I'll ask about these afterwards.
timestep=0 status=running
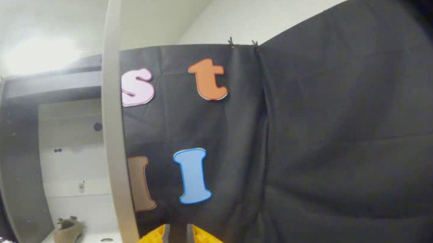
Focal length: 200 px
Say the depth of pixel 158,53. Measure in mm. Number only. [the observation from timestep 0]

914

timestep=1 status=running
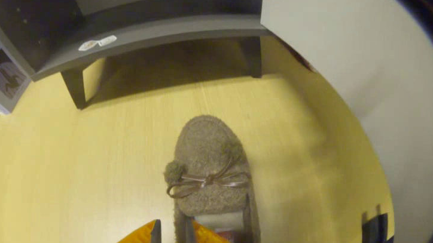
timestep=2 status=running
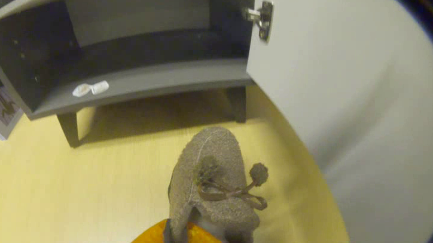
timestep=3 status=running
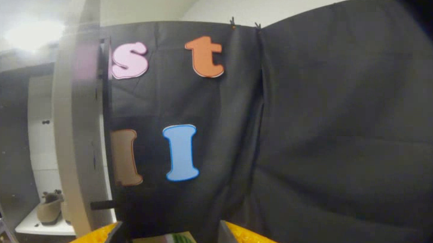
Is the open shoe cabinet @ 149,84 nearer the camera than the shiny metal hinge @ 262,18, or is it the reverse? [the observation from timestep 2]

shiny metal hinge

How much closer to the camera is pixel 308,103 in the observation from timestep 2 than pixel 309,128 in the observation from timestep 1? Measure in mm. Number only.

105

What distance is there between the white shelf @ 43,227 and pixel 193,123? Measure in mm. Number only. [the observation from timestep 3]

847

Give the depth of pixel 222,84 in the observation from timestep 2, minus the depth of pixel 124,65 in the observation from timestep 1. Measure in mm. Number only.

-96

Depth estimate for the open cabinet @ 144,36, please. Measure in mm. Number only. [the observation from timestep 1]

223

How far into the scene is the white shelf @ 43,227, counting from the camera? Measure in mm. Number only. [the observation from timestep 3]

315

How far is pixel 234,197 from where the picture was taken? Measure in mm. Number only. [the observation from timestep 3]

1001

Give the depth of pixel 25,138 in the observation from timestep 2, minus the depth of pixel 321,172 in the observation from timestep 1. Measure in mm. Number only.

75

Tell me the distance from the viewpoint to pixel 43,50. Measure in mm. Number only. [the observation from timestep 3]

372

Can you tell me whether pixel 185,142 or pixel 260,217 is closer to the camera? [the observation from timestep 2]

pixel 260,217

